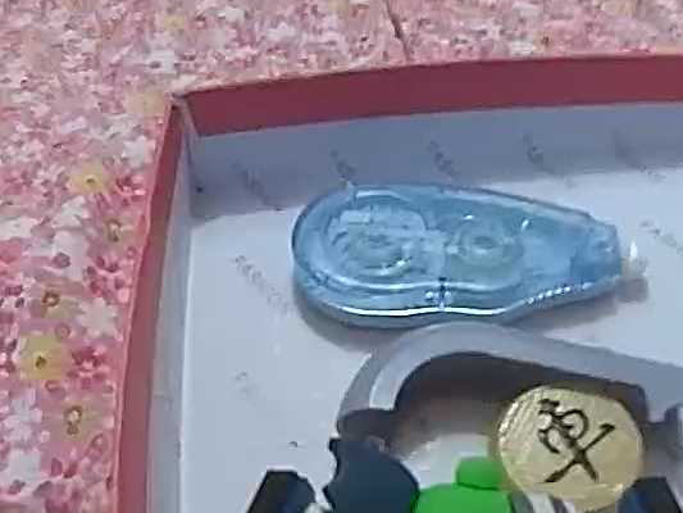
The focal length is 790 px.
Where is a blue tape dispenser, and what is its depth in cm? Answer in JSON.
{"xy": [388, 257], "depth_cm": 18.1}
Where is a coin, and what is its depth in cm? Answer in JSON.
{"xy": [567, 443], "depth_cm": 15.1}
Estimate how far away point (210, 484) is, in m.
0.154
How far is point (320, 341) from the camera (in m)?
0.177
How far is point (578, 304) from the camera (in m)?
0.189
